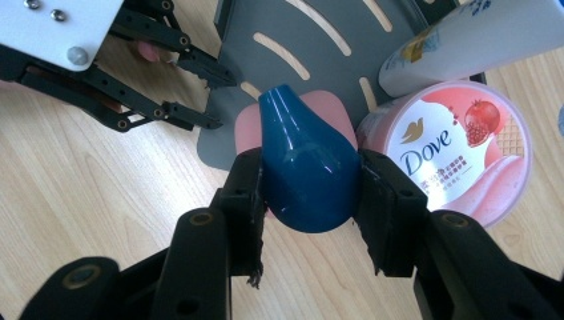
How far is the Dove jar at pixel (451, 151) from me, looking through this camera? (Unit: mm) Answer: about 175 millimeters
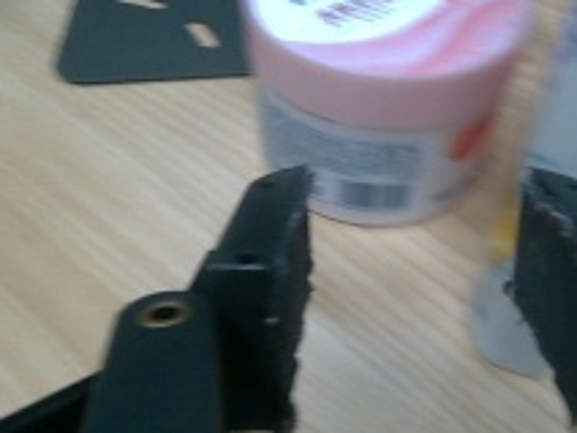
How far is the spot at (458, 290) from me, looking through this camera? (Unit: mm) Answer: about 201 millimeters
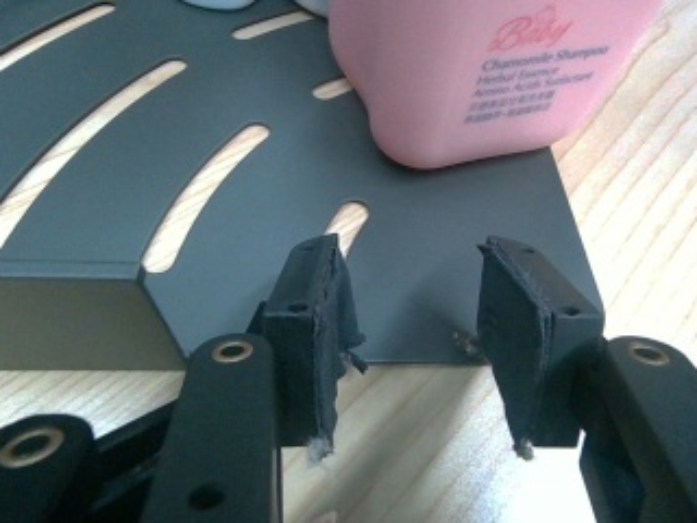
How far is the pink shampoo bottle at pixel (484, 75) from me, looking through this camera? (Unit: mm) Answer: about 104 millimeters
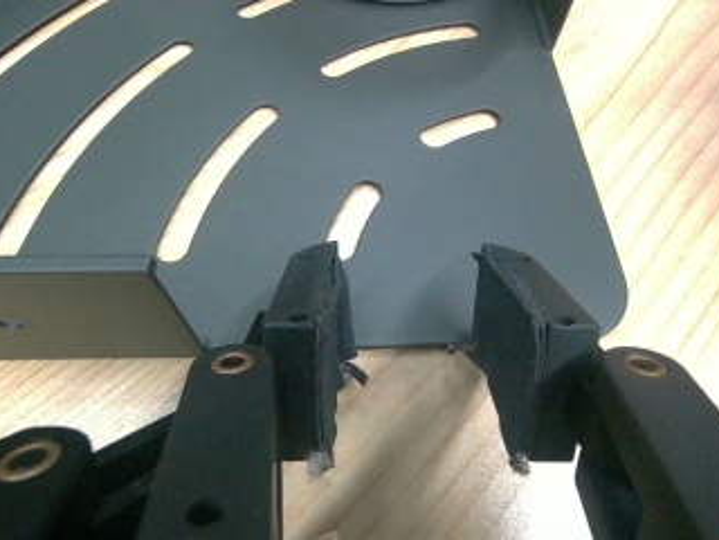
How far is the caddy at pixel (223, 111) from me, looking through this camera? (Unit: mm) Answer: about 141 millimeters
